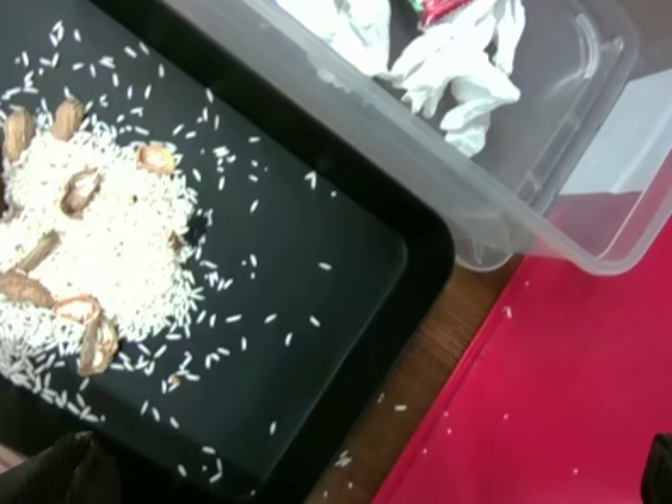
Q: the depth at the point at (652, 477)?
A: Approximately 8.7 cm
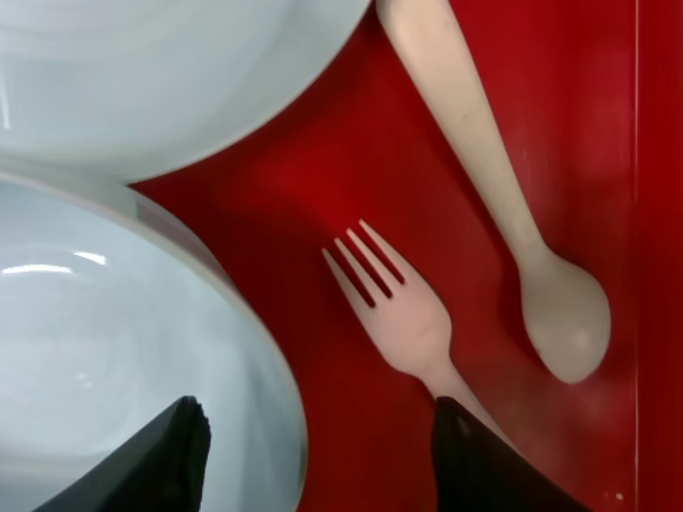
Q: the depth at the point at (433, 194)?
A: Approximately 15.5 cm
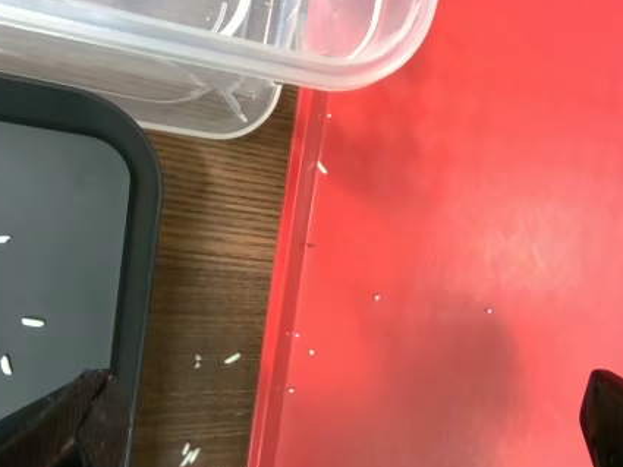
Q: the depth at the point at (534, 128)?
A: Approximately 21.9 cm
